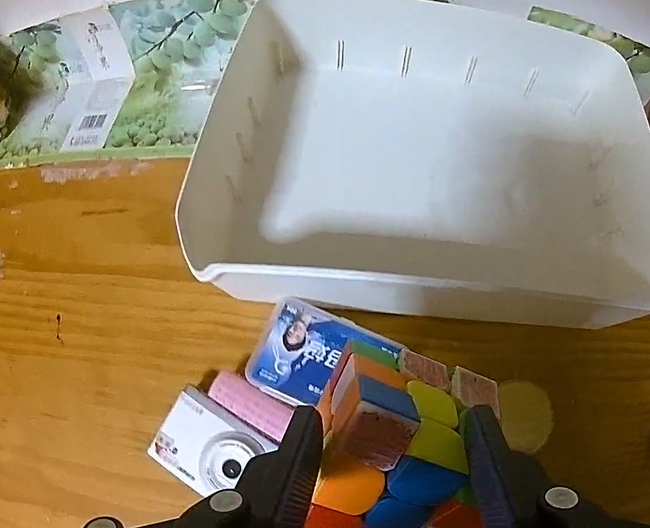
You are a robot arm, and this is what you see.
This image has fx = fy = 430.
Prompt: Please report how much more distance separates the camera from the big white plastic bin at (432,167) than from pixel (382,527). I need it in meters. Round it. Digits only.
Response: 0.23

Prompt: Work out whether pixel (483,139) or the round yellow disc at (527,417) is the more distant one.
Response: pixel (483,139)

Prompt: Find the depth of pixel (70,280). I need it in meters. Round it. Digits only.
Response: 0.32

